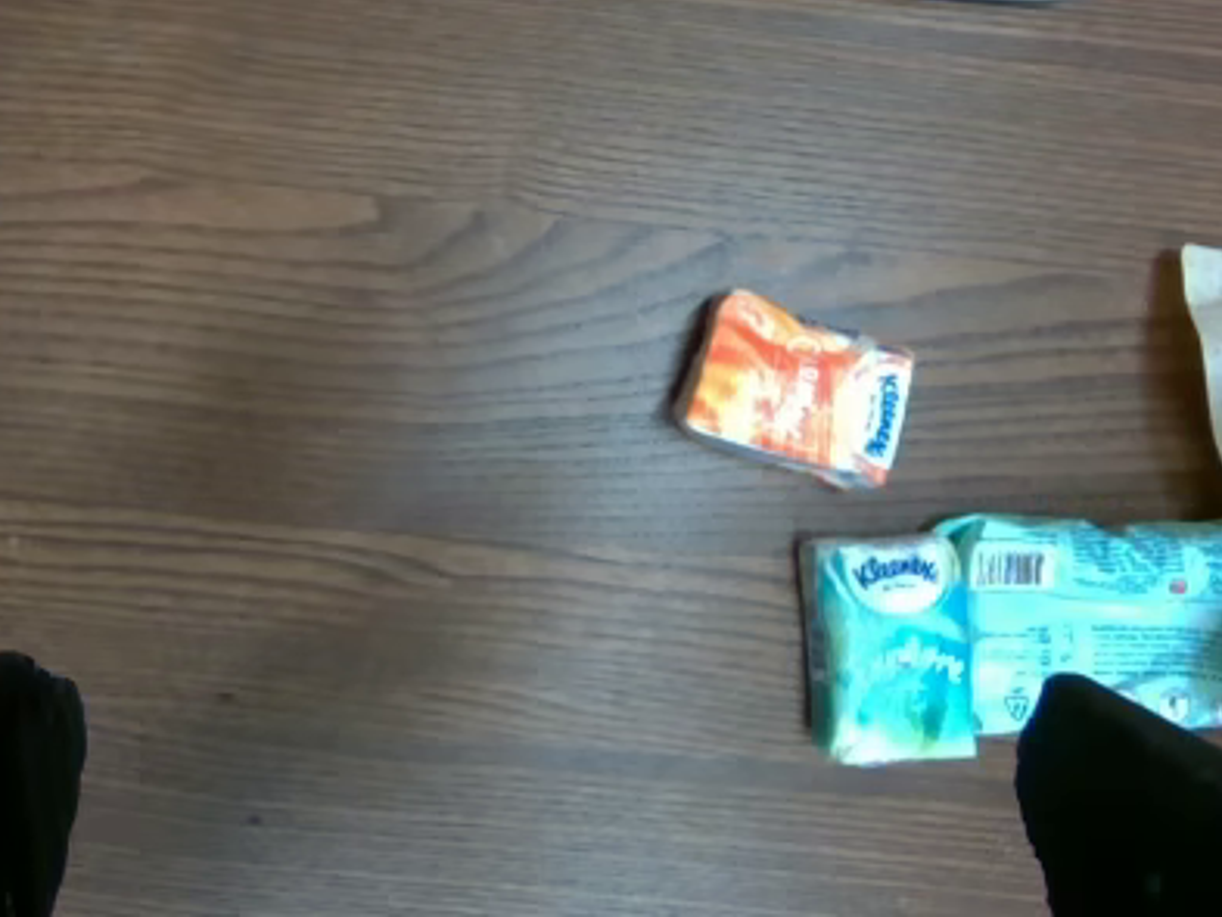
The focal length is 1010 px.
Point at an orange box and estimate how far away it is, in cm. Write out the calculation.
Location: (797, 393)
Edges: (699, 355), (900, 430)
Size in the image = sqrt((900 - 699)^2 + (430 - 355)^2) = 215 px
Real size: about 7.5 cm
Depth = focal length * real size / size in the image = 1010 * 7.5 / 215 = 35.2 cm
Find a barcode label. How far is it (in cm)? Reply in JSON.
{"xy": [1012, 570], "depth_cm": 35.5}
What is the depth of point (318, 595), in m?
0.36
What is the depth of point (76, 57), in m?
0.37
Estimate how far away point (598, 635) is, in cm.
36.8
